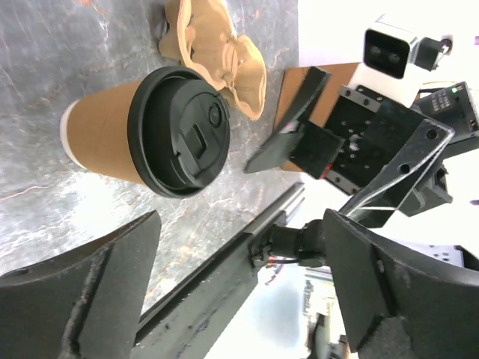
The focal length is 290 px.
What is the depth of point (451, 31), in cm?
64.8
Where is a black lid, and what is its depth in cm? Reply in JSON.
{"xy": [178, 123], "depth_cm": 17.4}
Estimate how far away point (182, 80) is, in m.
0.180
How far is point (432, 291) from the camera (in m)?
0.063
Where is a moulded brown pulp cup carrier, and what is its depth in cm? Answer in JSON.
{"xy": [202, 40], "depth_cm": 35.3}
